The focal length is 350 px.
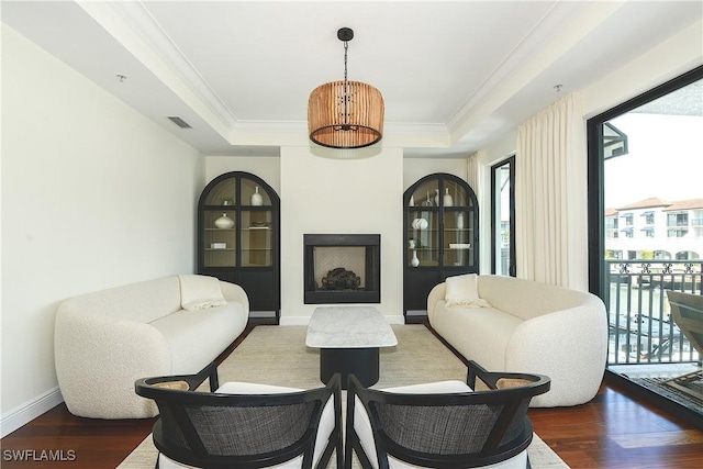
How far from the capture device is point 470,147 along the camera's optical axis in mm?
4992

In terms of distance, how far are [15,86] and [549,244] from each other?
420 cm

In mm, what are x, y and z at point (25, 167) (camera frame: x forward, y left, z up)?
(2238, 2059, 424)

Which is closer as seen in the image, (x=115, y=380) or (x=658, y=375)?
(x=115, y=380)

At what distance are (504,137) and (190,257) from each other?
14.5ft

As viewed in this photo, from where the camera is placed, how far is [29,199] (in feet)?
7.42

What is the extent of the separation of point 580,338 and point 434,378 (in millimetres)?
1120

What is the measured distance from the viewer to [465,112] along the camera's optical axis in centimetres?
419

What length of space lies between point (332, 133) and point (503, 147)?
2703 millimetres

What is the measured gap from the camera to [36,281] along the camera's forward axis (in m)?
2.32

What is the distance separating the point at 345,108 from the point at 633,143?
229 cm

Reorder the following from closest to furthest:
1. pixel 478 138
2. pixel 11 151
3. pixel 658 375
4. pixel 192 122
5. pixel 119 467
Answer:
pixel 119 467
pixel 11 151
pixel 658 375
pixel 192 122
pixel 478 138

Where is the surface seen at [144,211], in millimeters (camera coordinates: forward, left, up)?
(3646, 2133, 238)

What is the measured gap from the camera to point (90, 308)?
8.16 feet

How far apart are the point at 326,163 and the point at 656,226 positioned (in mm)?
3539

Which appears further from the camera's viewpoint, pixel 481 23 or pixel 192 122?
pixel 192 122

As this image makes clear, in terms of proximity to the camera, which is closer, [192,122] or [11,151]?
[11,151]

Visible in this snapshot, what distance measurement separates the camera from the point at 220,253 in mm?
4973

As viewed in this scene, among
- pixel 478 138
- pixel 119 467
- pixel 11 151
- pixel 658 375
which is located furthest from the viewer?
pixel 478 138

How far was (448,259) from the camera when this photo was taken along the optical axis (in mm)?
5152

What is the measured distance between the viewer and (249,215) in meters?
4.96

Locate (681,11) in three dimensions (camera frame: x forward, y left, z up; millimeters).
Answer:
(1954, -1822, 1231)

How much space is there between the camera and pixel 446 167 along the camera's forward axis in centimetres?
576
